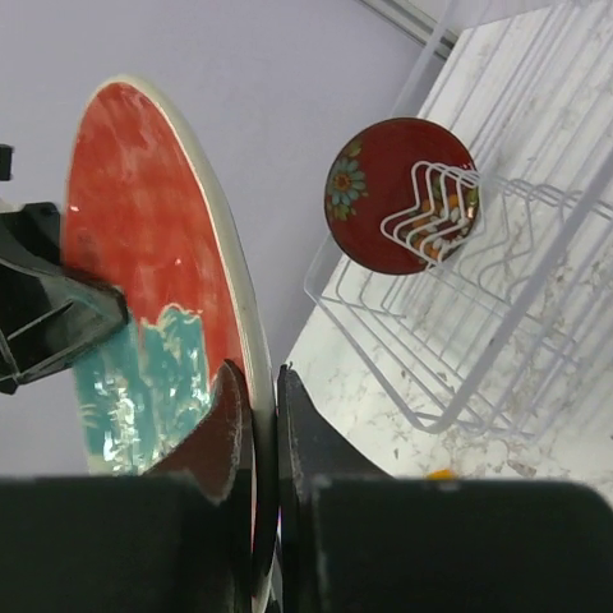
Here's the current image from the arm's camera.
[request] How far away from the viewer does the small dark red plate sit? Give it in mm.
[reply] 522 mm
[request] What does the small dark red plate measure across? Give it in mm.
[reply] 159 mm
